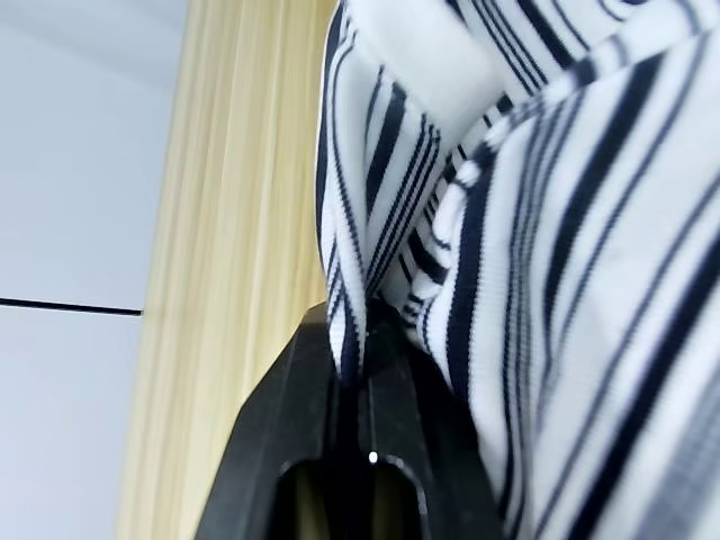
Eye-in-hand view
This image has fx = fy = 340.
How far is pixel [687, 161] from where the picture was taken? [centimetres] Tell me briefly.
That's 7.7 cm.
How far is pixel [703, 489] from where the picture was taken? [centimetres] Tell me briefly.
That's 7.1 cm.
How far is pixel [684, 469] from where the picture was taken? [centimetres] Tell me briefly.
That's 7.2 cm.
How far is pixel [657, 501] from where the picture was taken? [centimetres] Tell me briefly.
That's 7.4 cm.
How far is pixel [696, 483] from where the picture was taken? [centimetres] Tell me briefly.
That's 7.1 cm.
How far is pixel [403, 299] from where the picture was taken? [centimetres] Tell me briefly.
That's 7.8 cm.
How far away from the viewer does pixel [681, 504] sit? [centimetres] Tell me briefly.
It's roughly 7.2 cm from the lens.
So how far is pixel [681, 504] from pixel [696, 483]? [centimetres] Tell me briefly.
Estimated: 0.6 cm.
